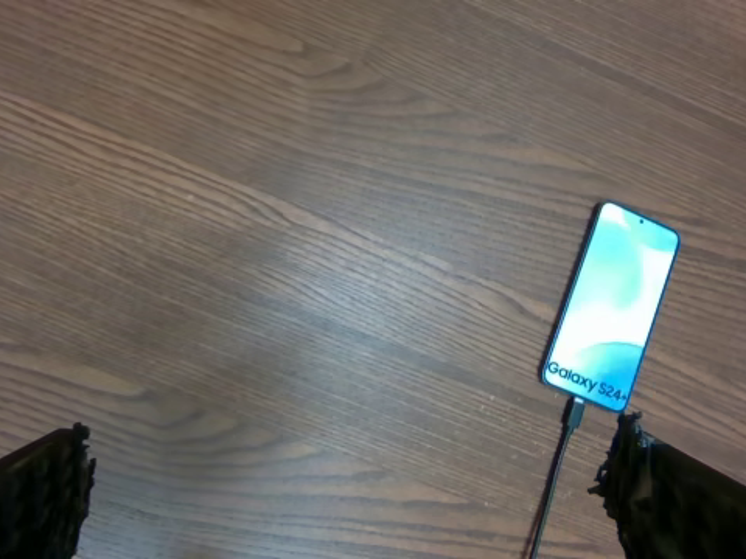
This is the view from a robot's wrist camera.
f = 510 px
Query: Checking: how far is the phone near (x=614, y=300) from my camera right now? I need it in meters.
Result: 0.399m.
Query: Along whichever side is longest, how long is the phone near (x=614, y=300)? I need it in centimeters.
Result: 15.5cm.
